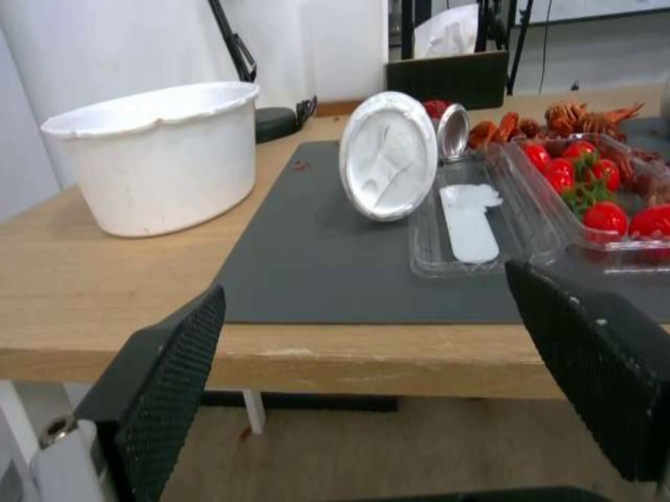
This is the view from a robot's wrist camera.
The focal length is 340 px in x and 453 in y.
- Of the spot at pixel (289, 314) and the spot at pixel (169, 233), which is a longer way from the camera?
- the spot at pixel (169, 233)
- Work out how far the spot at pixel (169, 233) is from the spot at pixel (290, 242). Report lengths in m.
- about 0.144 m
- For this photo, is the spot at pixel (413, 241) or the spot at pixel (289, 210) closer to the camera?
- the spot at pixel (413, 241)
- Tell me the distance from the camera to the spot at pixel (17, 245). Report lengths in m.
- about 0.386 m
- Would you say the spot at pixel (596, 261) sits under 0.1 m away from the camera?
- no
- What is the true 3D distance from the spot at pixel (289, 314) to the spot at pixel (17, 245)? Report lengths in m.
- about 0.364 m
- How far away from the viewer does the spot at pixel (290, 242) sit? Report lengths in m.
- about 0.321 m
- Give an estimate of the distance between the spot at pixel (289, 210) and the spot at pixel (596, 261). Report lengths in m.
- about 0.273 m
